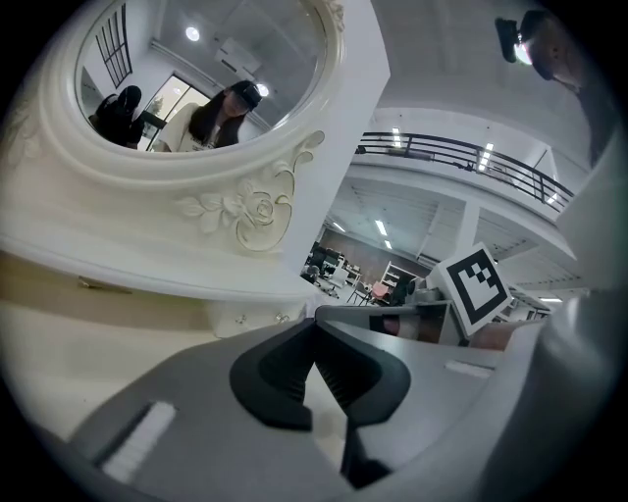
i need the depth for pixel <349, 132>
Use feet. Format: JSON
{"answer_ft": 1.4}

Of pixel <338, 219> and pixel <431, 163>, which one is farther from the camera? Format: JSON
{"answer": "pixel <338, 219>"}

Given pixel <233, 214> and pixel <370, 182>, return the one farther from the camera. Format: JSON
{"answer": "pixel <370, 182>"}

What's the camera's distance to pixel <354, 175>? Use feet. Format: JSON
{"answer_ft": 8.6}

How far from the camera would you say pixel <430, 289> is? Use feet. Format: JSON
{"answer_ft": 0.4}

